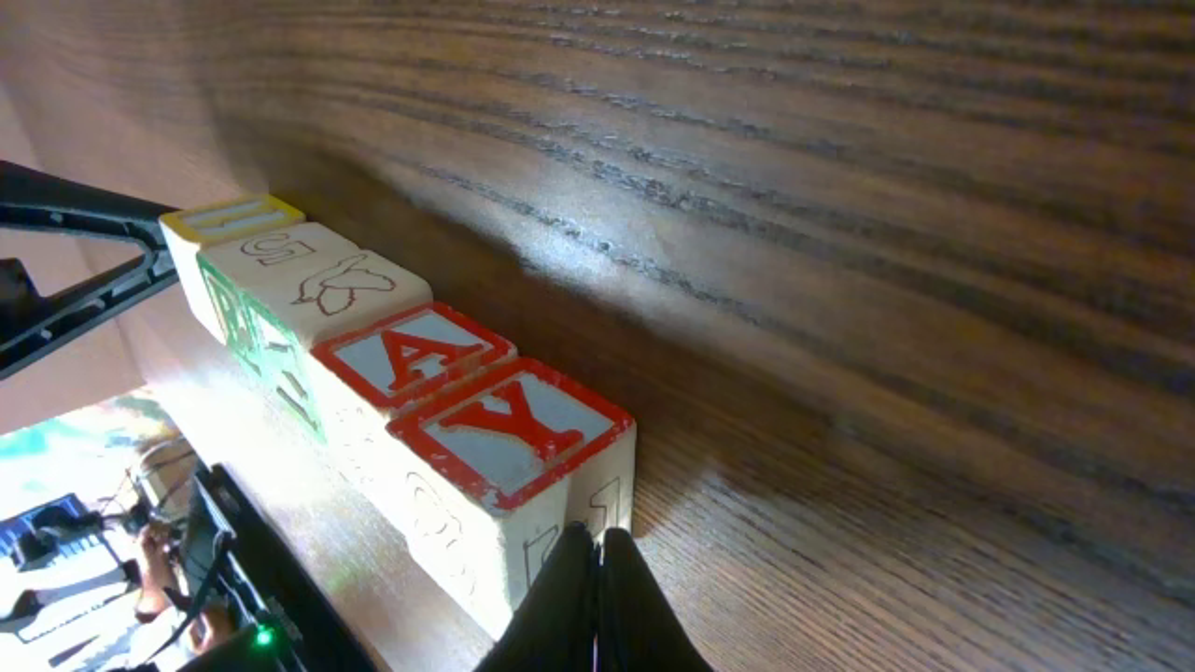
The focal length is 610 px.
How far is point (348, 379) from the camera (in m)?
0.106
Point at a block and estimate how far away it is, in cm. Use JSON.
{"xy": [512, 450], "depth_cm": 9.4}
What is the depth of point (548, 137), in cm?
9.1
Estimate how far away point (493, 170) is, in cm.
10.3
